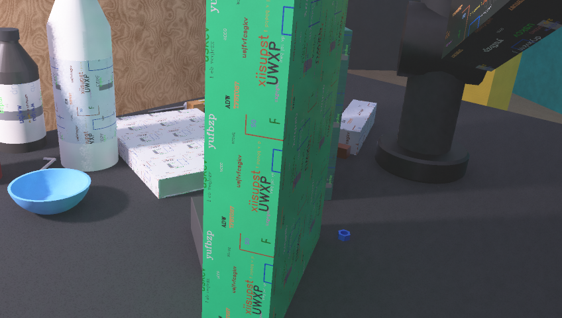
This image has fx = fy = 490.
How far away does the bowl at (50, 189) sit from the point where this was shot? I need it in inches.
=> 23.4
what is distance of the bottle at (19, 97) to the camera
I need it in inches.
=> 26.6
Camera-to-nut at (344, 235) range? I need it in inches.
=> 21.6
